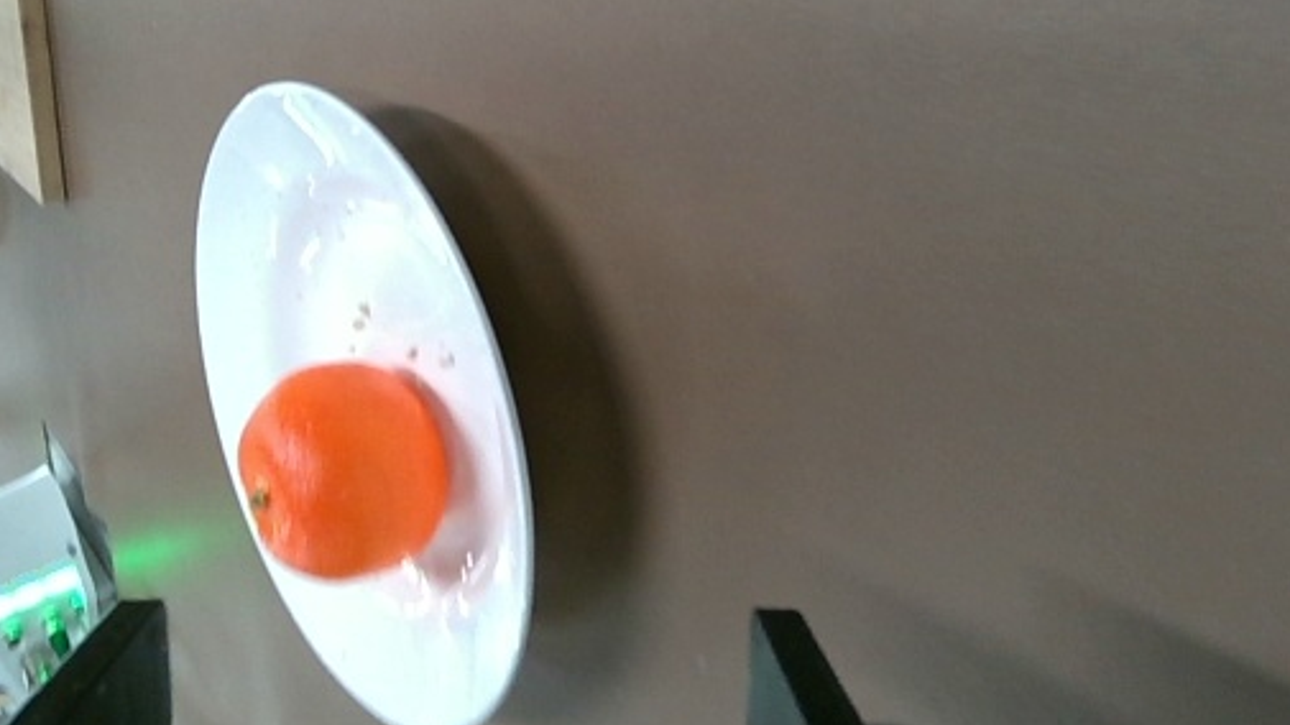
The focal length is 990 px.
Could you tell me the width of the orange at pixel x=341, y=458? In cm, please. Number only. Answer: 6.3
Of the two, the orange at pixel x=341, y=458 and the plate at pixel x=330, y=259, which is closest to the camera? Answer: orange
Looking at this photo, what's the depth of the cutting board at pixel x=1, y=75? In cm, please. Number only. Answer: 71.5
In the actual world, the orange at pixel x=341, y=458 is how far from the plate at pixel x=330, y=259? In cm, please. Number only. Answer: 9.1
